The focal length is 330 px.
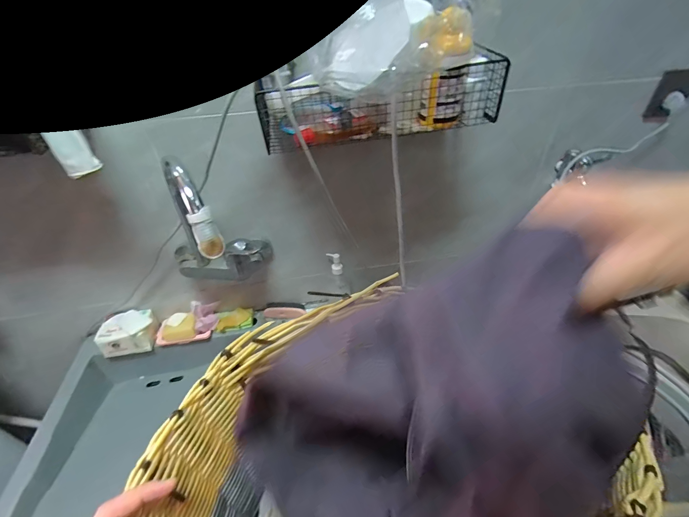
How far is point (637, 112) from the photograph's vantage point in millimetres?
653

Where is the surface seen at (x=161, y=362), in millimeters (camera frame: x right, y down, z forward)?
(-455, 258, 822)

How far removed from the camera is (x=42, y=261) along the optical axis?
70.7 cm

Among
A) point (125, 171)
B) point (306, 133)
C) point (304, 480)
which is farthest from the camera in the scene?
point (125, 171)

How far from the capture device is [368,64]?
365 millimetres

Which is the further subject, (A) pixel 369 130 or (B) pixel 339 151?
(B) pixel 339 151

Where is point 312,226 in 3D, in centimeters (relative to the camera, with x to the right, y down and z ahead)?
(-7.1, -7.1, 74.0)

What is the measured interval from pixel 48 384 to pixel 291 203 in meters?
0.874

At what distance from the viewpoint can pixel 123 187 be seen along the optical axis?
0.610m

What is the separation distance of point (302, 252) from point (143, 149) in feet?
1.209

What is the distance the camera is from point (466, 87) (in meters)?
0.462

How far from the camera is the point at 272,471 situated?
0.875ft

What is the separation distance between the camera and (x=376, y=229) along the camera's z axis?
72.2cm

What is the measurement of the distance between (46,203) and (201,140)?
311mm

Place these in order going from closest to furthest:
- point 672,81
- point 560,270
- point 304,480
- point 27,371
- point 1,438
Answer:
point 560,270 < point 304,480 < point 672,81 < point 1,438 < point 27,371

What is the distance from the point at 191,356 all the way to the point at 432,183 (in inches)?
28.35

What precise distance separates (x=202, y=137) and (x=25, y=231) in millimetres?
402

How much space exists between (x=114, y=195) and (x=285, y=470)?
0.587m

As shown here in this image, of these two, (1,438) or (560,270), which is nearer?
(560,270)

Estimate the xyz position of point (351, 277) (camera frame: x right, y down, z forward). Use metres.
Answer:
(0.018, 0.047, 0.802)

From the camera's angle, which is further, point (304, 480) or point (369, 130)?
point (369, 130)

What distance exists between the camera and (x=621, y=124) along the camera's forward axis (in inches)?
25.87

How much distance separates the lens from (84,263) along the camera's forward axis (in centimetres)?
73.2
